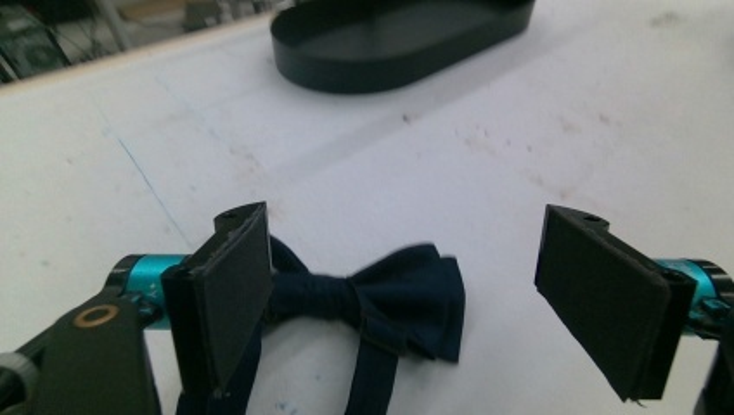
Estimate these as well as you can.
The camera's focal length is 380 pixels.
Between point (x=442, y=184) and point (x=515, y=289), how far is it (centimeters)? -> 7.7 cm
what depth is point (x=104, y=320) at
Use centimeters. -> 6.2 cm
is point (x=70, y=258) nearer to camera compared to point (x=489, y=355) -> no
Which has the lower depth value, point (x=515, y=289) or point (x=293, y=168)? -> point (x=515, y=289)
